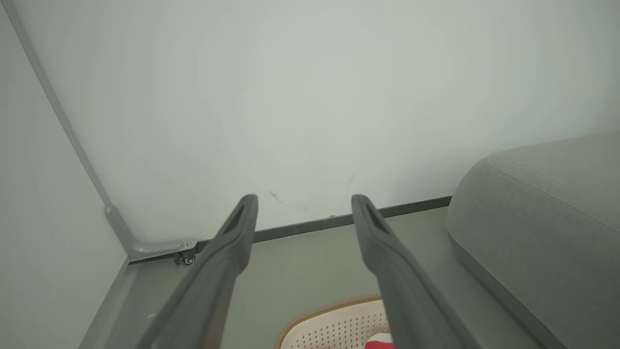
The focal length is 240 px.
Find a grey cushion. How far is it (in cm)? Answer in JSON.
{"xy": [534, 210], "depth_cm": 43.9}
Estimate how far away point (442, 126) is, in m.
0.807
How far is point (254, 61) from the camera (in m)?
0.625
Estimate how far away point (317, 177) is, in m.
0.816
